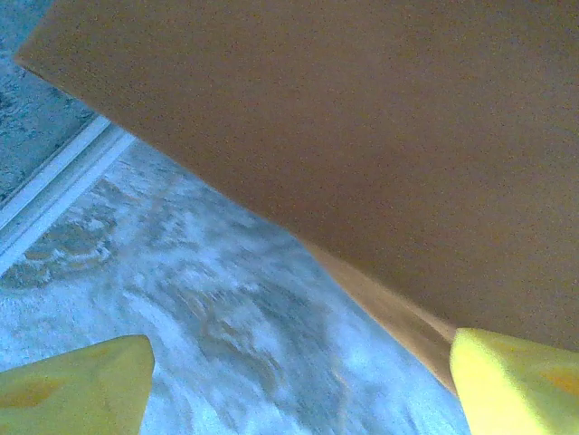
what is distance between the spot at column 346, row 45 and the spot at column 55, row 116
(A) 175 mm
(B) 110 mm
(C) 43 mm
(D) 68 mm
(A)
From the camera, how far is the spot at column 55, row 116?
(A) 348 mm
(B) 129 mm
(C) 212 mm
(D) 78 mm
(C)
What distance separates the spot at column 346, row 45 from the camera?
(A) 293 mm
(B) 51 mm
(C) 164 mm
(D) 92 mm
(C)
